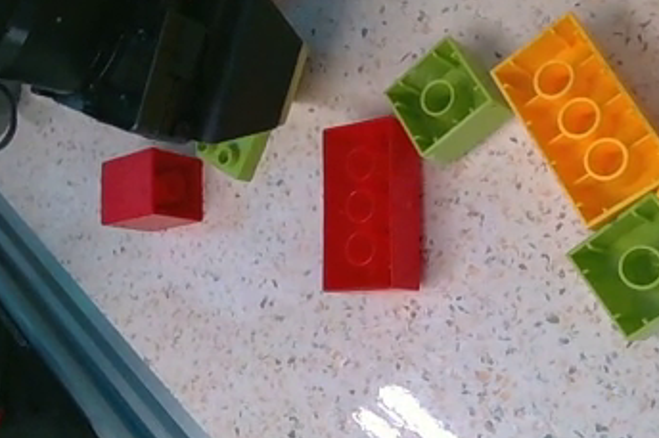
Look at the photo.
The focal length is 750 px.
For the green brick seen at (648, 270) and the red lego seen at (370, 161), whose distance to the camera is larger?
red lego

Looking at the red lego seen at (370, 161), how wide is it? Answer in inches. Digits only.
1.4

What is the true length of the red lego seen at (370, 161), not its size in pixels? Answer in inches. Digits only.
2.5

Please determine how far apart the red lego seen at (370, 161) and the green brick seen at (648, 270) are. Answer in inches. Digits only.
4.1

